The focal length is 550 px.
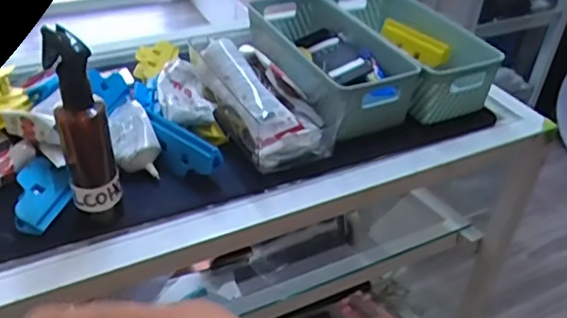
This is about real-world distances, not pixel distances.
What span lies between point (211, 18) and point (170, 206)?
2101 millimetres

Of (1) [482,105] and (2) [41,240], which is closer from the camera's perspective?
(2) [41,240]

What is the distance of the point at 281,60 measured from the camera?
588 millimetres

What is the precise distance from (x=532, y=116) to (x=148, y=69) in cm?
44.0

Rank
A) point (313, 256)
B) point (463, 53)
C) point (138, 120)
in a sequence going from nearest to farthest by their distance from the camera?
point (138, 120) → point (463, 53) → point (313, 256)

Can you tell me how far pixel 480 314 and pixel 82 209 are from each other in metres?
1.47

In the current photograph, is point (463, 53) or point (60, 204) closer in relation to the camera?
point (60, 204)

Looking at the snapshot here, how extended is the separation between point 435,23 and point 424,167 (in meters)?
0.21

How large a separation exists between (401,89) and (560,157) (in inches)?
72.11

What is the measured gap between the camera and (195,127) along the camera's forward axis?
0.55 metres

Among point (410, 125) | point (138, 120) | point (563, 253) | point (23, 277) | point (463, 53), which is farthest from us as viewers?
point (563, 253)

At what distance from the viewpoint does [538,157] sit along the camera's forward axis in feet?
2.11

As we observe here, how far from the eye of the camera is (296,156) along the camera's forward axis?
1.730ft

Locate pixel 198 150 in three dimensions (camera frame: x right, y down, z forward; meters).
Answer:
(-0.076, -0.007, 0.493)

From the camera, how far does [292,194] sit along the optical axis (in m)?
0.51

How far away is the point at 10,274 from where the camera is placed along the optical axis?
0.43 metres

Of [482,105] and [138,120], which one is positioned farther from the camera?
[482,105]

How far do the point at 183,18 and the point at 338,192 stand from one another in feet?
7.32

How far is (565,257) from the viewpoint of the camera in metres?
1.91

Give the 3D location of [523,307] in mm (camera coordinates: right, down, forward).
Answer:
(741, 459, 1700)

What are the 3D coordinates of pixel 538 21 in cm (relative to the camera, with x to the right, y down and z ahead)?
(62.4, -33.8, 134.7)

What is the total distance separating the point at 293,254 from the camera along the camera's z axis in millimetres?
993

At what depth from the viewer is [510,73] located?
158.7cm
